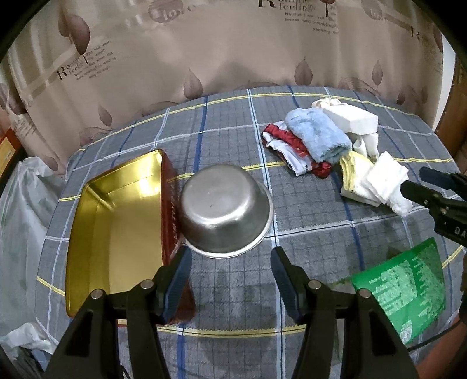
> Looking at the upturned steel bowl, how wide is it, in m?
0.113 meters
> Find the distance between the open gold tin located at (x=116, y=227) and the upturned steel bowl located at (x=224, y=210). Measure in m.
0.184 meters
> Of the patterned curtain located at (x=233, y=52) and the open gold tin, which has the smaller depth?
the open gold tin
